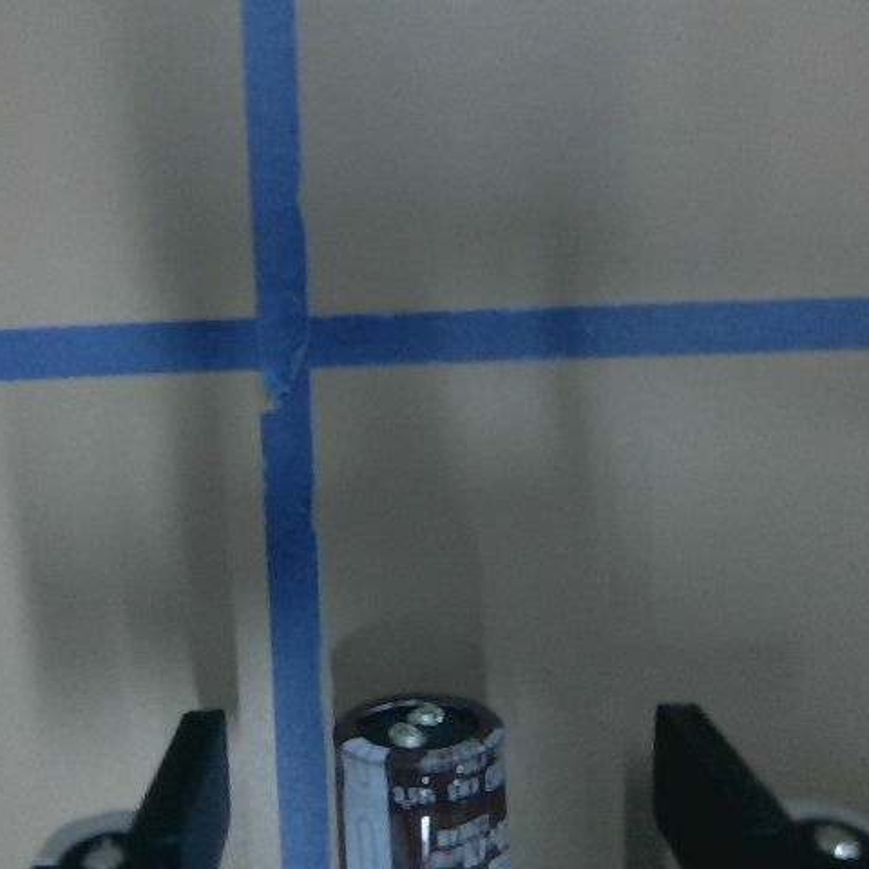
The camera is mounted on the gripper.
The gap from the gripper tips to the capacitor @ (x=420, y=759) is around 2.1 centimeters.
